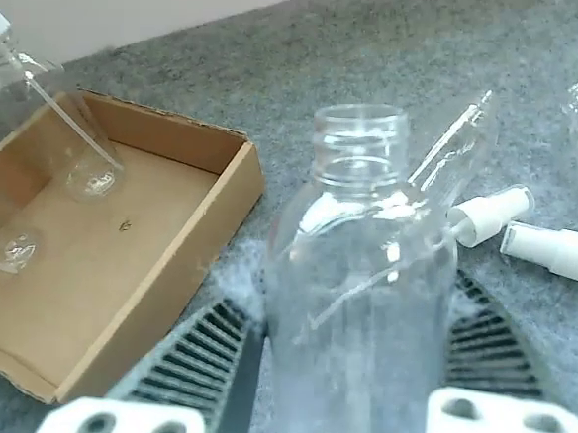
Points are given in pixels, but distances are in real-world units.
Point [31, 174] and point [106, 44] are 16.2 centimeters apart.
The range from the camera to point [188, 154] is 28.6 centimeters.
The distance of point [188, 154] from point [279, 202] is about 6.8 centimeters.
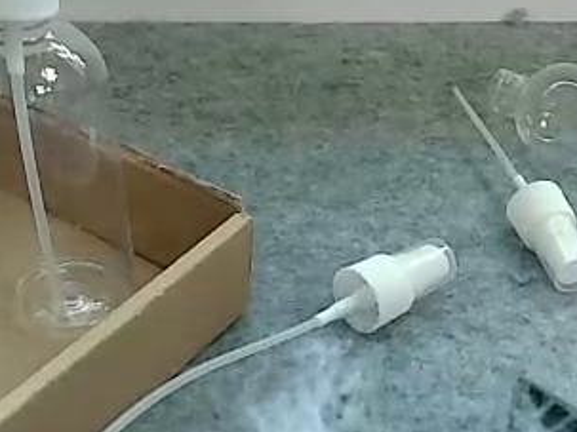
Point [206, 109] and point [90, 25] are 9.4 centimeters apart.
The range from the camera to point [90, 25] is 44.3 centimeters.
The distance of point [27, 69] from point [467, 170] is about 19.3 centimeters.
